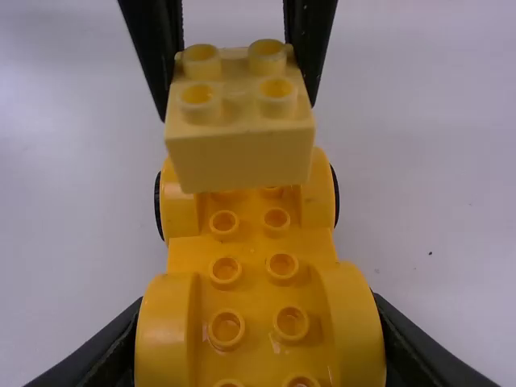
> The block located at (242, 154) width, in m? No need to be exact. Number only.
0.03
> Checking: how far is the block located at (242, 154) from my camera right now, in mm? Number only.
72
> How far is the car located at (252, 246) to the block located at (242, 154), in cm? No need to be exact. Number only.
4
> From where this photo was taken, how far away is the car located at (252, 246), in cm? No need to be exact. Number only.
10
